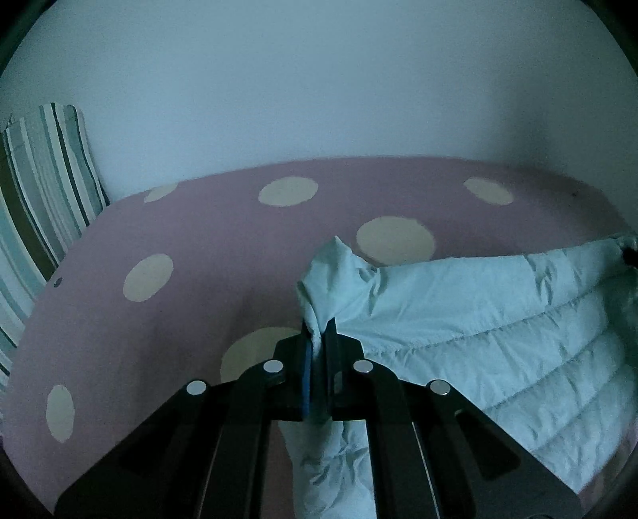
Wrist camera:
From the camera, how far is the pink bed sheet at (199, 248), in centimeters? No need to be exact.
35
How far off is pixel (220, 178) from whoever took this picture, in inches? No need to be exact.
21
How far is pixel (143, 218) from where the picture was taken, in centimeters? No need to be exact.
45
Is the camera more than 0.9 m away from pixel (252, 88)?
No
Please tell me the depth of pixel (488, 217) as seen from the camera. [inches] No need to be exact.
13
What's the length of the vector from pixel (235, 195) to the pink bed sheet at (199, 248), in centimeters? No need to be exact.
15
